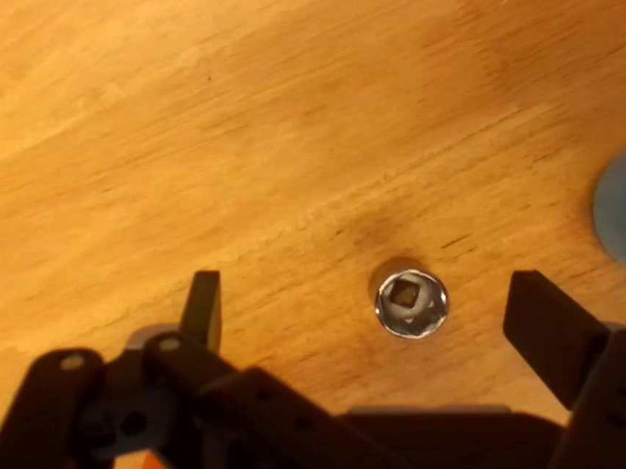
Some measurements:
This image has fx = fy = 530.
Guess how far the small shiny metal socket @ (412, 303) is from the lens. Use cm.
22.4 centimeters.
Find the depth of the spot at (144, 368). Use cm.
10.8 centimeters.
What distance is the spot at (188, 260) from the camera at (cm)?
23.3 centimeters.
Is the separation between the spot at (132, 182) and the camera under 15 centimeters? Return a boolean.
False
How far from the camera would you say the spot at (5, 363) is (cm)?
24.3 centimeters.
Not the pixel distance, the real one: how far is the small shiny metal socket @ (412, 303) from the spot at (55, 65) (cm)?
18.5 centimeters.
